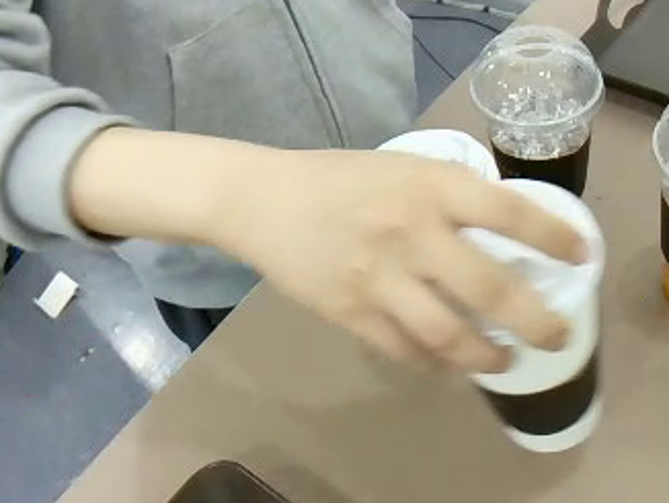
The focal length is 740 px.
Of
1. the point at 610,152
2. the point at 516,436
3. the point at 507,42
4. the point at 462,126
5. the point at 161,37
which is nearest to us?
the point at 516,436

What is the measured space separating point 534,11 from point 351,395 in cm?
50.7

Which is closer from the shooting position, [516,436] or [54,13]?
[516,436]

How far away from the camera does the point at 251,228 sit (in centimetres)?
33.7

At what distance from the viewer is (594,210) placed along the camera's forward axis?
1.962 feet

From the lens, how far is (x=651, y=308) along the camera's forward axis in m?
0.526

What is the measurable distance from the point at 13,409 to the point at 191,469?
4.842 ft

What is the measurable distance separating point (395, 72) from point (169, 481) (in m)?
0.442

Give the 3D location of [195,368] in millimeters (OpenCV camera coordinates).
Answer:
(-114, 94, 598)

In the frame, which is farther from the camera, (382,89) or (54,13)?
(382,89)

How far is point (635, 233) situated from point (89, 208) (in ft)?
1.384

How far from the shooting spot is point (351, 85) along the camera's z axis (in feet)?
2.227

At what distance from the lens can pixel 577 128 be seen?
0.479m

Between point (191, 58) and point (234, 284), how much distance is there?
0.273m

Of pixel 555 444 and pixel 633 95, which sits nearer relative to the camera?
pixel 555 444

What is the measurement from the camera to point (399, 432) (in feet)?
1.692

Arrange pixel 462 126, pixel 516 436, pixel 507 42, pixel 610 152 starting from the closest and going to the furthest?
pixel 516 436 → pixel 507 42 → pixel 610 152 → pixel 462 126

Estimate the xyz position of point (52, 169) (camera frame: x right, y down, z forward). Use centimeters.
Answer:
(-14.6, -4.5, 36.9)

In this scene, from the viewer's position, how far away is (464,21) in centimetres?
245.0

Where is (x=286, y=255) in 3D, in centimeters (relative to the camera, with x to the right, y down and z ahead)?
(-2.1, 0.2, 33.0)

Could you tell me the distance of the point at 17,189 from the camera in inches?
14.84

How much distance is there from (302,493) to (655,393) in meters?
0.260

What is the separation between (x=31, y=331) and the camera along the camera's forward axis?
6.413 ft
